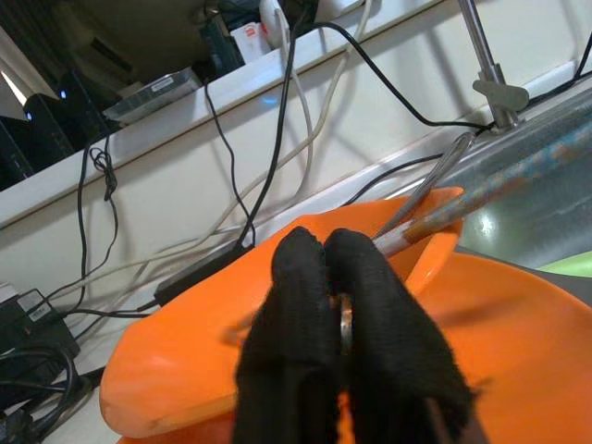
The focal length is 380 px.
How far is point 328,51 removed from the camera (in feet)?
1.67

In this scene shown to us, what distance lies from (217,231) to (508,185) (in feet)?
1.48

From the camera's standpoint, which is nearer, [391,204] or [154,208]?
[391,204]

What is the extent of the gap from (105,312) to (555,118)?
0.64 metres

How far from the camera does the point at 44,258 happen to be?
0.55 metres

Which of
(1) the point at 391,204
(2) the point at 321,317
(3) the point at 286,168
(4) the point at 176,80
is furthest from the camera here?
(3) the point at 286,168

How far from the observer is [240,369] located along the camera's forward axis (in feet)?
0.23

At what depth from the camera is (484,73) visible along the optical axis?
50.4 cm

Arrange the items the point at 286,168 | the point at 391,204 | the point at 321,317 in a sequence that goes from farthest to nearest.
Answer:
the point at 286,168, the point at 391,204, the point at 321,317

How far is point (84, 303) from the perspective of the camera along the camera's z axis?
54.4 cm

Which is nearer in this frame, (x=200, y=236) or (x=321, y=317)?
(x=321, y=317)

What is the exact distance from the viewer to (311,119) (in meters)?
0.55

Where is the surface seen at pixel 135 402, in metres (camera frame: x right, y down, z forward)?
(-0.074, 0.082, 0.169)

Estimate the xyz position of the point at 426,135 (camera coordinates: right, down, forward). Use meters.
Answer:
(0.195, -0.132, 0.571)

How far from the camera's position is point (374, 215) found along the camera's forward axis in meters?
0.25

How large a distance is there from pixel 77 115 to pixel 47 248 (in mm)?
198

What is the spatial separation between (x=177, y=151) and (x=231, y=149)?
3.07 inches

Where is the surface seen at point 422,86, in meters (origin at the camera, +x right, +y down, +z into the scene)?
(0.184, -0.202, 0.558)

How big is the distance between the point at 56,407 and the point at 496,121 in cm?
60.6

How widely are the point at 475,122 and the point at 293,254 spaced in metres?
0.56

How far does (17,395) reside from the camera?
392mm

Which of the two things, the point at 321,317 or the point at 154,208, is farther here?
the point at 154,208

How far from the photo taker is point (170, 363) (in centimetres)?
21.4
